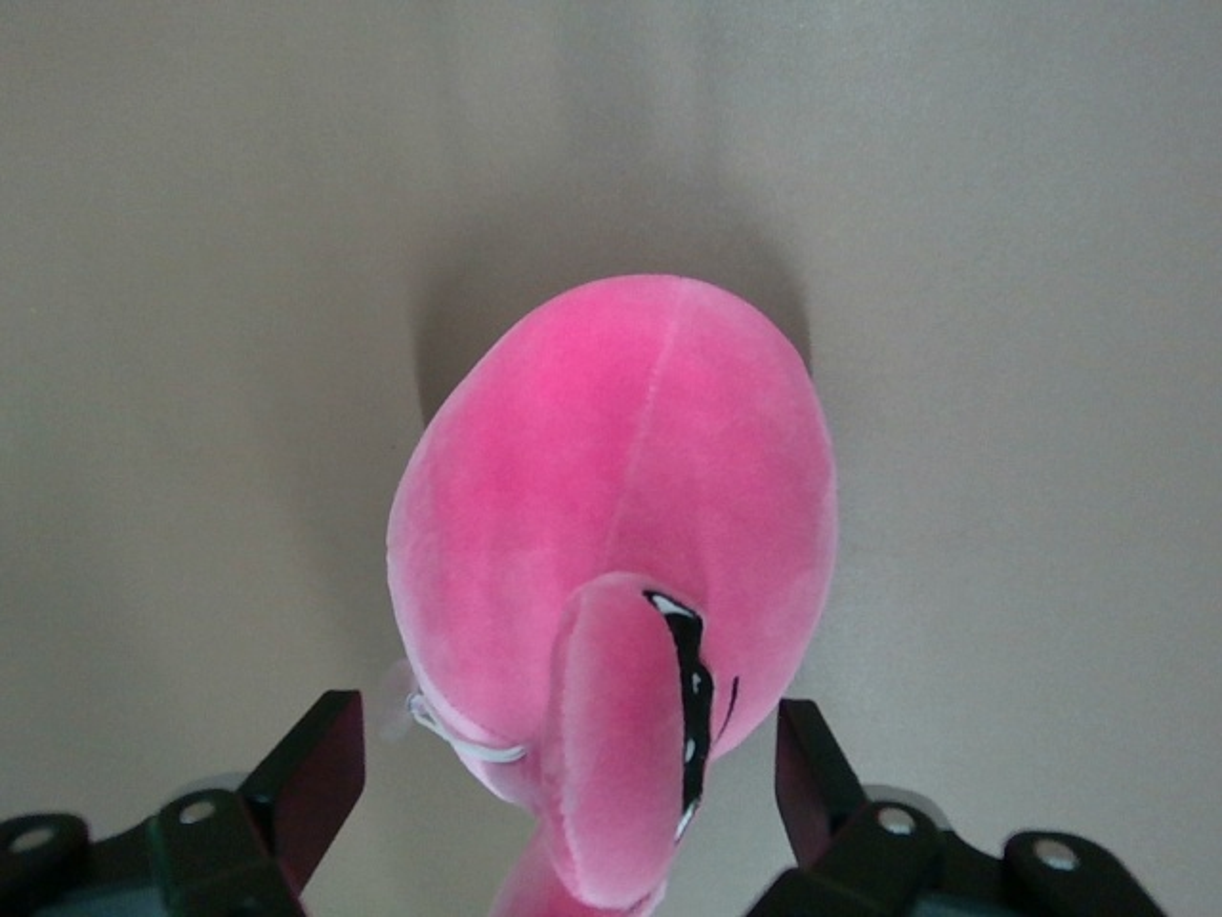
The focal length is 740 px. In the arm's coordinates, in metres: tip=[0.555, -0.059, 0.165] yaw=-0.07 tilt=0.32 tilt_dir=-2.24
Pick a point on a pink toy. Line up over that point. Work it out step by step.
Pink toy: at (613, 535)
Going straight down, the gripper lands at: (570, 746)
Gap right in the picture ≈ 0.007 m
Gap up in the picture ≈ 0.043 m
Picture right, in the arm's axes = (cos(yaw), sin(yaw)) = (cos(-0.07), sin(-0.07)) = (0.998, -0.070)
Picture up, in the arm's axes = (-sin(yaw), cos(yaw)) = (0.070, 0.998)
Move = gap right × picture right + gap up × picture up = 0.007 × (0.998, -0.070) + 0.043 × (0.070, 0.998) = (0.010, 0.042) m
New position = tip + move = (0.555, -0.059) + (0.010, 0.042) = (0.565, -0.017) m
Distance to move = √(0.010² + 0.042²) = 0.043 m
Lined up to begin with (within 0.02 m)? 0.043 ≥ 0.02, so no
